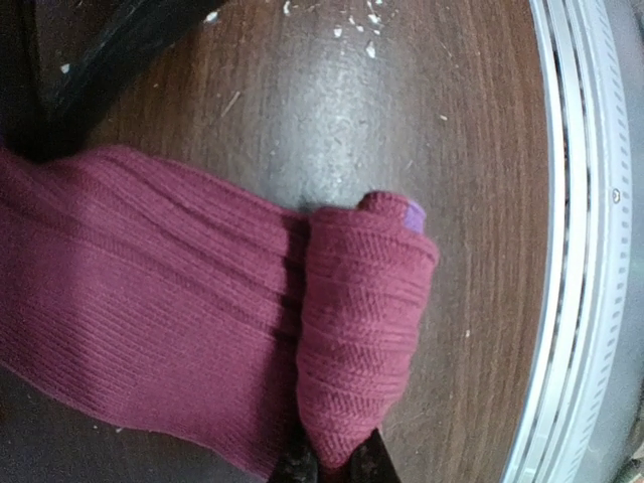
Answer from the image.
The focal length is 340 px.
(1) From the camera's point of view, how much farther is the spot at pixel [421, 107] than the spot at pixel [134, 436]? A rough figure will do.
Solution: 3 centimeters.
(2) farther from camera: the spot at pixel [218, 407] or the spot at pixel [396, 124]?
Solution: The spot at pixel [396, 124].
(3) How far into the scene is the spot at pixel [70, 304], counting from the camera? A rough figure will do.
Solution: 7 centimeters.
